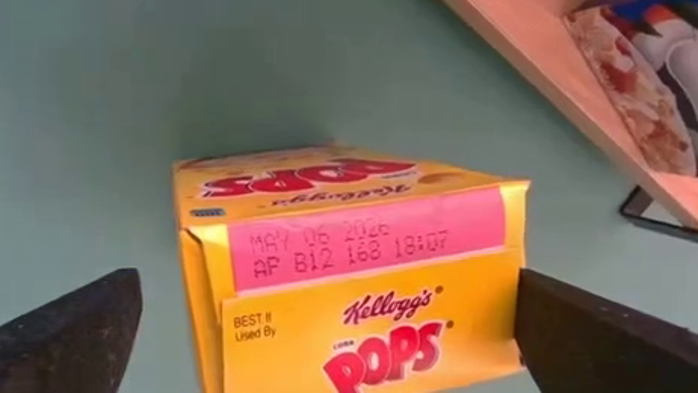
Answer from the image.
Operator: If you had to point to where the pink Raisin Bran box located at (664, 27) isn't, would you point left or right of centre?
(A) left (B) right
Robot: A
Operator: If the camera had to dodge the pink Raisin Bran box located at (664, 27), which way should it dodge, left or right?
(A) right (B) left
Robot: B
